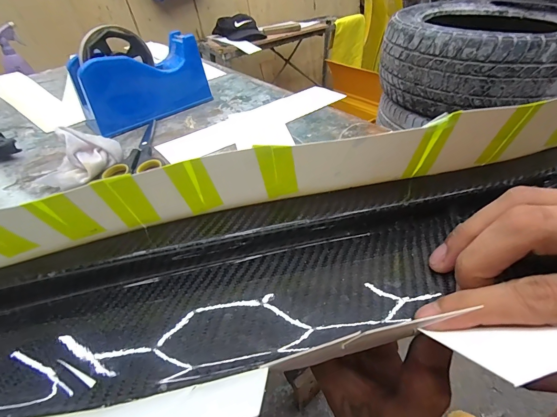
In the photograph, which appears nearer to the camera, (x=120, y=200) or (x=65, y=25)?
(x=120, y=200)

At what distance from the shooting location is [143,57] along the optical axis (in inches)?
15.82

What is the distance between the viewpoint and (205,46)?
4.434ft

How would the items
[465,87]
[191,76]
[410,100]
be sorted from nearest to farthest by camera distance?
[191,76]
[465,87]
[410,100]

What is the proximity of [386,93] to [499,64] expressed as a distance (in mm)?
354

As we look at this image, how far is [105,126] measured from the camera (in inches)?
14.83

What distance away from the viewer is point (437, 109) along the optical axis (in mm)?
901

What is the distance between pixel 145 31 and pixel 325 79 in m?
1.10

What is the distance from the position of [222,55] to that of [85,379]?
4.392 ft

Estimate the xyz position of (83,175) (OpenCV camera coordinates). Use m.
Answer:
(-0.185, -0.032, 0.299)

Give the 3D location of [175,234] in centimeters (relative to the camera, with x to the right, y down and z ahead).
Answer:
(-5.7, 1.4, 17.2)

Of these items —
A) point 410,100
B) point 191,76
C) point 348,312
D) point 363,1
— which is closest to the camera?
point 348,312

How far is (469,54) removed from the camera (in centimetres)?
79.3

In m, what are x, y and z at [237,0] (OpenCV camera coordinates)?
(-0.206, -1.040, 1.568)

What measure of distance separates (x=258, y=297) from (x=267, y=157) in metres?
0.07

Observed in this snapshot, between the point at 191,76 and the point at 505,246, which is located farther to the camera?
the point at 191,76

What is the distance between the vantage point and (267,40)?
1.34 meters

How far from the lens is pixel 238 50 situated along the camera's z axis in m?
1.26

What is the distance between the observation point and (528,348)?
0.12 metres

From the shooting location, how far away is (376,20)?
2.15 m

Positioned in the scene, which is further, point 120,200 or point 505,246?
point 120,200

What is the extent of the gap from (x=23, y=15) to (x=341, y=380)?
5.104 ft

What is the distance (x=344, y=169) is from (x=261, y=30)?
1435mm
